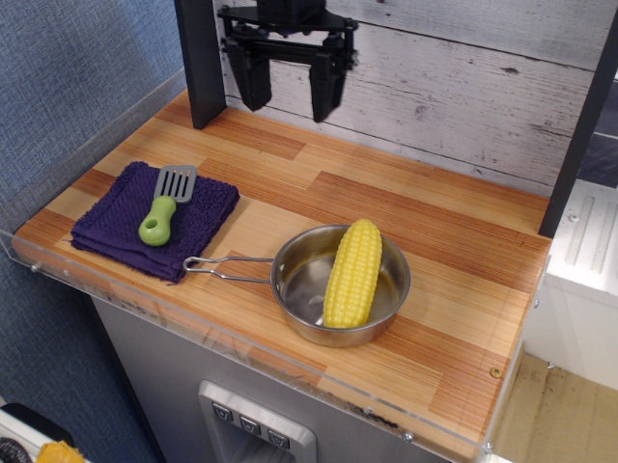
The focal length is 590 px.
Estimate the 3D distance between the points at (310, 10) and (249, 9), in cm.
4.5
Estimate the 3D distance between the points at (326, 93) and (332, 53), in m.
0.026
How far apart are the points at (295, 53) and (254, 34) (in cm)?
4.3
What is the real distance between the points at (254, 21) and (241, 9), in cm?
2.6
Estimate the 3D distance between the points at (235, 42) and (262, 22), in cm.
2.7
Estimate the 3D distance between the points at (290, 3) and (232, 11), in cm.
5.5
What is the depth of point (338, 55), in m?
0.377
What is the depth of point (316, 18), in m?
0.379
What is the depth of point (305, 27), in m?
0.370
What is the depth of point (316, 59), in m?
0.375
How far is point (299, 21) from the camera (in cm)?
37.6
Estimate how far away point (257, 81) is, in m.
0.424
